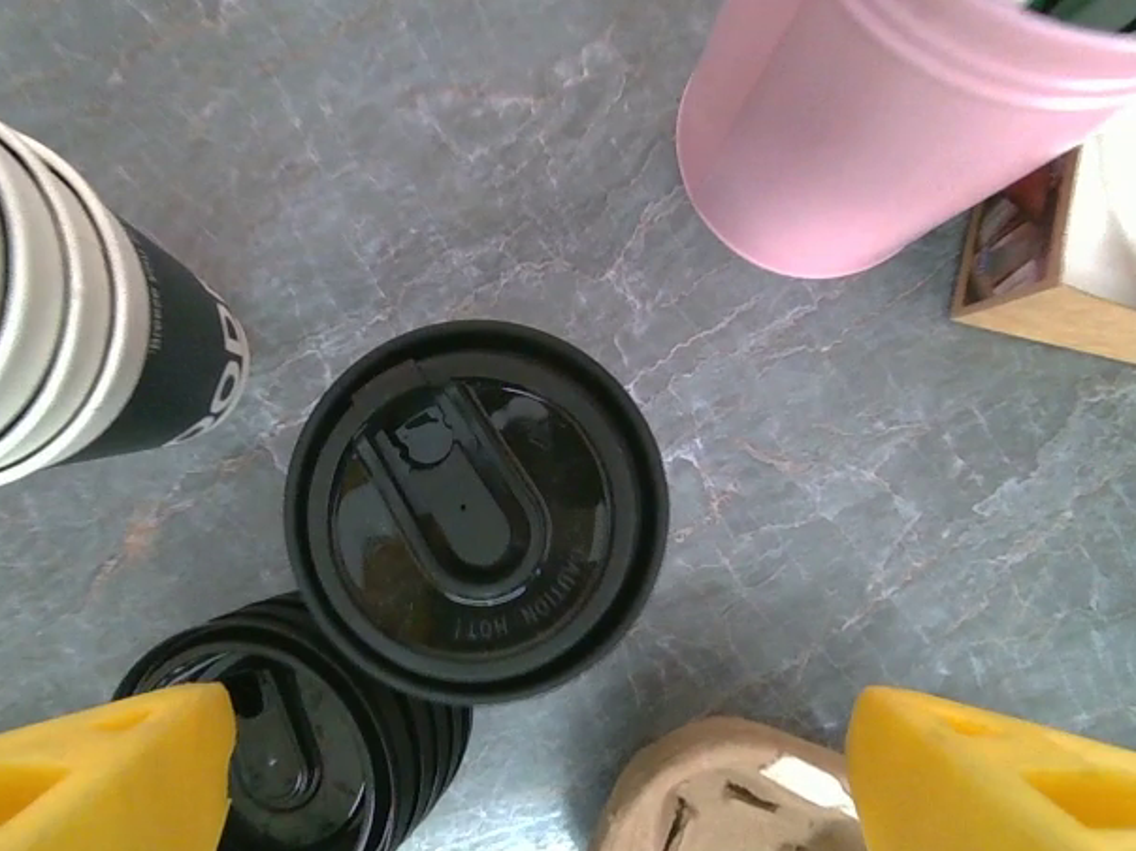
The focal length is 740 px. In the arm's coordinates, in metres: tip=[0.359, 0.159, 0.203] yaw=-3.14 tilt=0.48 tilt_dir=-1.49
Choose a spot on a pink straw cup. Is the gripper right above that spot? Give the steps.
Pink straw cup: pixel (910, 132)
Where the gripper would land: (555, 616)
Error right in the image ≈ 0.080 m
Error up in the image ≈ 0.108 m
Image right, in the arm's axes = (cos(yaw), sin(yaw)) = (cos(-3.14), sin(-3.14)) = (-1.000, -0.002)
Image up, in the arm's axes = (-sin(yaw), cos(yaw)) = (0.002, -1.000)
Move = error right × image right + error up × image up = 0.080 × (-1.000, -0.002) + 0.108 × (0.002, -1.000) = (-0.080, -0.108) m
Target = tip + move = (0.359, 0.159) + (-0.080, -0.108) = (0.279, 0.051) m
Distance to move = √((-0.080)² + (-0.108)²) = 0.134 m
Lined up (within 0.02 m)? 0.134 ≥ 0.02, so no
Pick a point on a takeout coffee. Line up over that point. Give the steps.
Takeout coffee: pixel (479, 511)
Where the gripper would land: (555, 616)
Error right in the image ≈ -0.016 m
Error up in the image ≈ 0.023 m
Image right, in the arm's axes = (cos(yaw), sin(yaw)) = (cos(-3.14), sin(-3.14)) = (-1.000, -0.002)
Image up, in the arm's axes = (-sin(yaw), cos(yaw)) = (0.002, -1.000)
Move = error right × image right + error up × image up = -0.016 × (-1.000, -0.002) + 0.023 × (0.002, -1.000) = (0.016, -0.023) m
Target = tip + move = (0.359, 0.159) + (0.016, -0.023) = (0.375, 0.136) m
Distance to move = √(0.016² + (-0.023)²) = 0.028 m
Lined up already (within 0.02 m)? 0.028 ≥ 0.02, so no
